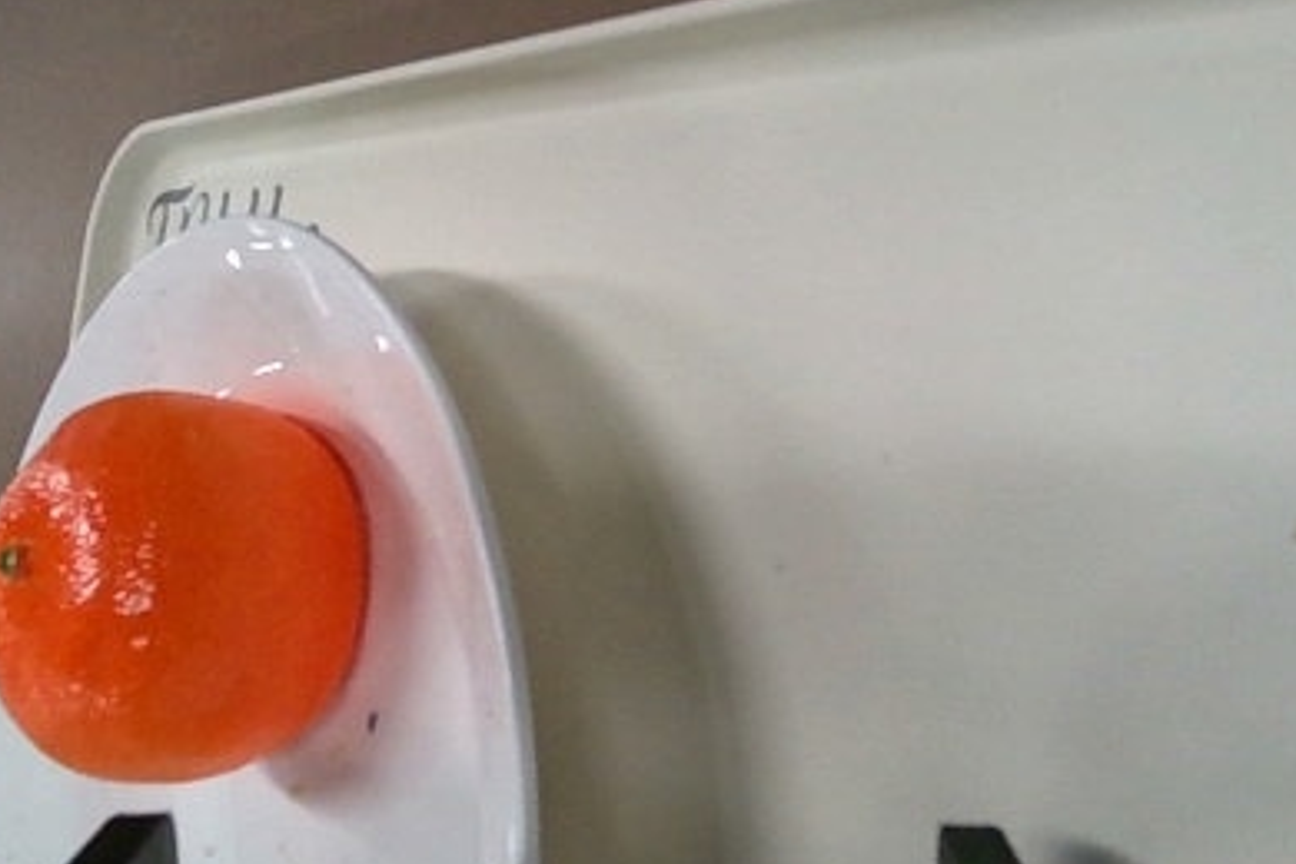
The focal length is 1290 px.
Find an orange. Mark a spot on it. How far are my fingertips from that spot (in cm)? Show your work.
Where the fingertips would meet: pixel (568, 853), depth ≈ 16.4 cm
Orange: pixel (174, 553), depth ≈ 21.3 cm
Ahead = object depth - fingertip depth = 21.3 - 16.4 = 4.9 cm
Right of the fingertips ≈ -6.8 cm
Down from the fingertips ≈ -3.2 cm
Total distance = √(ahead² + right² + down²) = √(4.9² + (-6.8)² + (-3.2)²) = 9.0 cm
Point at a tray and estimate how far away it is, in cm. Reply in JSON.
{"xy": [1084, 387], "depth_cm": 15.5}
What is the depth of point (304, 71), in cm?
31.7
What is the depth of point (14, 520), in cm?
22.4
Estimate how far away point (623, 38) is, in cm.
22.3
